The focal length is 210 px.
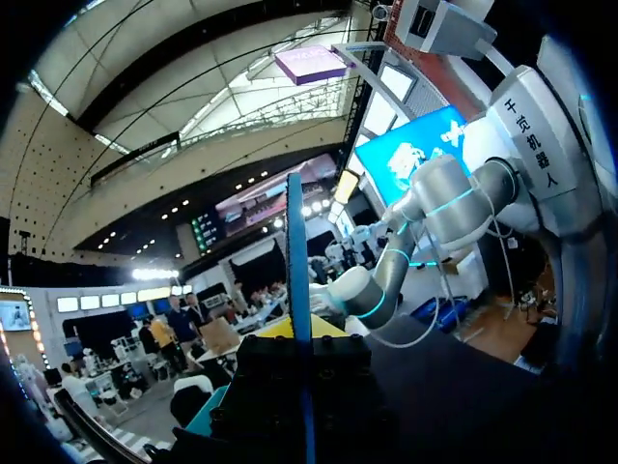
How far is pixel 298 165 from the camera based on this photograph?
22.093 ft

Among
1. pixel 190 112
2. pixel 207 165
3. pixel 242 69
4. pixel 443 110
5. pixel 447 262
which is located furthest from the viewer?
pixel 207 165

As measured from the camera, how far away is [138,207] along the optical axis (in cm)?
510.1

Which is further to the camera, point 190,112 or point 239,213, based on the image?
point 239,213

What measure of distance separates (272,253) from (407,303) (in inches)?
182.75

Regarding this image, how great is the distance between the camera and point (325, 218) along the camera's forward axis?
22.273 ft

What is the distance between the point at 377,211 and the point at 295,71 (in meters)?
4.541

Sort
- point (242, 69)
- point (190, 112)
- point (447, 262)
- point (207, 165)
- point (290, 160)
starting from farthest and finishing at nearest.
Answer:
point (290, 160)
point (207, 165)
point (190, 112)
point (242, 69)
point (447, 262)

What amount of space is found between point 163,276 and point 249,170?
15.415 ft

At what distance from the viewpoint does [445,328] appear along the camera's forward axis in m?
1.423

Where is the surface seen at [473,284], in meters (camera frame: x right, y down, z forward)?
(1.620, 0.464, 1.462)

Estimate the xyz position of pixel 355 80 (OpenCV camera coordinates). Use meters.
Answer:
(1.177, -3.786, 3.791)

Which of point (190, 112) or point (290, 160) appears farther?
point (290, 160)

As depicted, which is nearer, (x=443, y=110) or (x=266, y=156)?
(x=443, y=110)

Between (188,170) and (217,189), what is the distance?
1.212m

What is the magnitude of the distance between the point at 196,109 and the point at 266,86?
2182 millimetres

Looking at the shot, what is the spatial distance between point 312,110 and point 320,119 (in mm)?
587

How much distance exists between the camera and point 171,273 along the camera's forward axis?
19.237 ft

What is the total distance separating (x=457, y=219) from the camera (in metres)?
0.295

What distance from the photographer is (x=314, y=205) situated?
6.704 metres

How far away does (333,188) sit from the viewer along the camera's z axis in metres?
6.731

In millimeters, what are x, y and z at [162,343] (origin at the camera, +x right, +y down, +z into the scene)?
(-3288, 2425, 3309)

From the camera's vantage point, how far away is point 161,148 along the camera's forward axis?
4798mm
